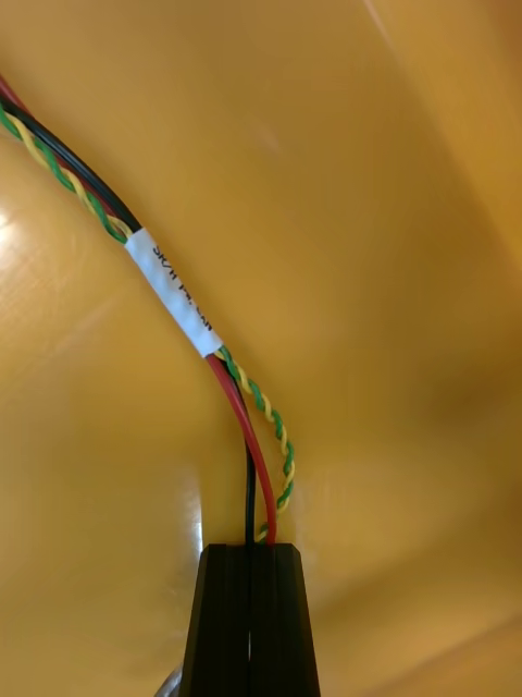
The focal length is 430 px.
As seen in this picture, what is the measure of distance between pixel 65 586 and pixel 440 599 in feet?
0.31

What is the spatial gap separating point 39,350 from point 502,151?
3.47 inches

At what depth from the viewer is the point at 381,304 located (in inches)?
3.15

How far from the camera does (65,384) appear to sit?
0.271ft

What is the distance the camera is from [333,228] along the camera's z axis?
7.4 cm

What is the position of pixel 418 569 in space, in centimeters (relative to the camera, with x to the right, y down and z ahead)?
(4.2, 5.6, 10.7)

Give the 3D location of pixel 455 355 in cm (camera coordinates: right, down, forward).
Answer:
(4.0, 0.1, 8.5)

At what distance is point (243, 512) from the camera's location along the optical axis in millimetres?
97

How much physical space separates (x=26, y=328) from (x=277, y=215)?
0.162ft

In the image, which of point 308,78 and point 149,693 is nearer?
point 308,78

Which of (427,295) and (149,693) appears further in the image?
(149,693)

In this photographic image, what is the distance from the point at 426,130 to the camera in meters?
0.07

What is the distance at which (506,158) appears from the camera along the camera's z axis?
71 mm

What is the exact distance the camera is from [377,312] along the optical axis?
0.08m

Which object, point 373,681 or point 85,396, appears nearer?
point 85,396

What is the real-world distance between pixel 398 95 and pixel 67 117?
0.169 ft

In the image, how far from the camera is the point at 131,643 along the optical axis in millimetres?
112
